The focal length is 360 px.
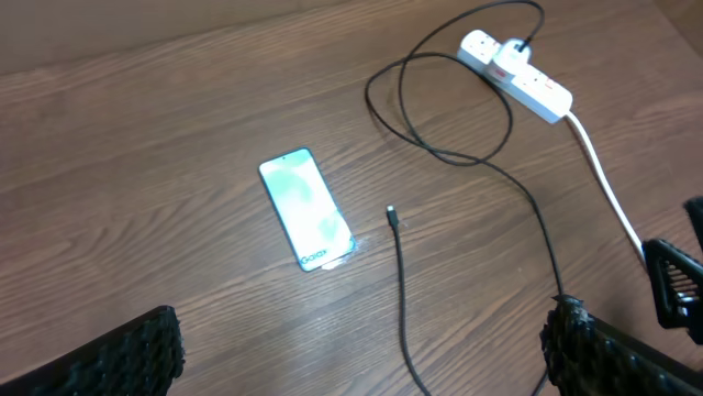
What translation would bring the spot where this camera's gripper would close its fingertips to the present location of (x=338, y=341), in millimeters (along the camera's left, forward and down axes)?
(15, 335, 138)

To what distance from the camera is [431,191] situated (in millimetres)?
518

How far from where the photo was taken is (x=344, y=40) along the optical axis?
586mm

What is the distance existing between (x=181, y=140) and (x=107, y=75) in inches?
5.81

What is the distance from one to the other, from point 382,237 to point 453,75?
31.0 cm

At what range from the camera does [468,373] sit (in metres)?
0.443

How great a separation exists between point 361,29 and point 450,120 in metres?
0.217

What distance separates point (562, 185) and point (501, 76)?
0.198 metres

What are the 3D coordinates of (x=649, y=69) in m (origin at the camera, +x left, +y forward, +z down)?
(-0.579, 0.688, -0.251)

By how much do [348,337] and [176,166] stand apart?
12.31 inches

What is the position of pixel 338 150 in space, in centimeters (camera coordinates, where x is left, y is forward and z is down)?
(2.0, 51.6, -7.0)

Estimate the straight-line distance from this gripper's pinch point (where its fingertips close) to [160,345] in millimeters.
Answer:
48

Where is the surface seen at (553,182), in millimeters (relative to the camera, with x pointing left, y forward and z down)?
(-316, 560, -26)

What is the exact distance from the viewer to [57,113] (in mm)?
468

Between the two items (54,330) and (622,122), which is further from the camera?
(622,122)

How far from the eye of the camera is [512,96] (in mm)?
600

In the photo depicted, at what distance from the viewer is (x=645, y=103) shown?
65.6 centimetres

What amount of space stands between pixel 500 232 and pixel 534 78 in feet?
0.894

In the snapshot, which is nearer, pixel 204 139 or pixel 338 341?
pixel 338 341

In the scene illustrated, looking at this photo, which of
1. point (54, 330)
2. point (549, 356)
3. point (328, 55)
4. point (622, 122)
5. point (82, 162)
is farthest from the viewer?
point (622, 122)

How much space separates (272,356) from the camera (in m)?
0.413

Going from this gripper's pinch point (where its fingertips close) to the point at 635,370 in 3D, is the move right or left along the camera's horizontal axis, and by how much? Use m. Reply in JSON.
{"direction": "right", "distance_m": 0.051}

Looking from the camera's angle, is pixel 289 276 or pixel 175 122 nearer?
pixel 289 276

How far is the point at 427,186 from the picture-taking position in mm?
520

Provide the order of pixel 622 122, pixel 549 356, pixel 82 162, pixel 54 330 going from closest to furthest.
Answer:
1. pixel 549 356
2. pixel 54 330
3. pixel 82 162
4. pixel 622 122

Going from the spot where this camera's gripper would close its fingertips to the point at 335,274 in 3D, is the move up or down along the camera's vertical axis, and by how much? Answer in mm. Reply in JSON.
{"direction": "down", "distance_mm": 63}

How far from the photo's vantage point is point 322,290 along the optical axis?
44.7 centimetres
